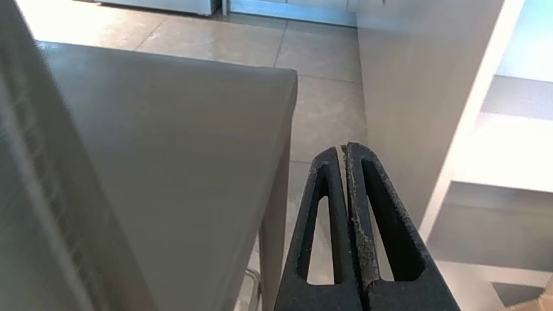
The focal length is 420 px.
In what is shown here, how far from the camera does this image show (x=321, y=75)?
1.716m

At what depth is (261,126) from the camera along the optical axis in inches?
13.77

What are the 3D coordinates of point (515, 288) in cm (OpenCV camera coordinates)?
(47.4, 26.3, 77.2)

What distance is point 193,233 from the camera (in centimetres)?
25.9

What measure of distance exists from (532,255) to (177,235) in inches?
34.62

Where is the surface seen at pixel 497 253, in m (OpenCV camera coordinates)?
(0.485, 0.216, 0.860)

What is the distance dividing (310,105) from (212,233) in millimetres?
1295

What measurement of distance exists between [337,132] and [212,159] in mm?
1117

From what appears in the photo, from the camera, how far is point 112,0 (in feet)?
7.016

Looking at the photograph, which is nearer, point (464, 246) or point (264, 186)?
point (264, 186)

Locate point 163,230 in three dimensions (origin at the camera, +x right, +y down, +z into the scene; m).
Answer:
(-0.069, 0.047, 0.261)

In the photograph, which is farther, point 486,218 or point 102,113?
point 486,218

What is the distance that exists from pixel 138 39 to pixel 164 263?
1818 millimetres

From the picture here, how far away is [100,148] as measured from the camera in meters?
0.313

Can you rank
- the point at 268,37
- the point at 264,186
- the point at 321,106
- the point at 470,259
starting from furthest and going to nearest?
1. the point at 268,37
2. the point at 321,106
3. the point at 470,259
4. the point at 264,186

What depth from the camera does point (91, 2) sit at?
2166 mm

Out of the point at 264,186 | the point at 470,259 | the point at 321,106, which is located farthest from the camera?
the point at 321,106

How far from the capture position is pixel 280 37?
1.977 metres

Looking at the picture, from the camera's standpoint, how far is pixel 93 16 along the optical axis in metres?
2.026

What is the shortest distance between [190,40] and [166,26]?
0.607ft

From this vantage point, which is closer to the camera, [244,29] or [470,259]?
[470,259]

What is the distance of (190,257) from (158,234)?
0.027 metres

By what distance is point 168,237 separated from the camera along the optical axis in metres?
0.257
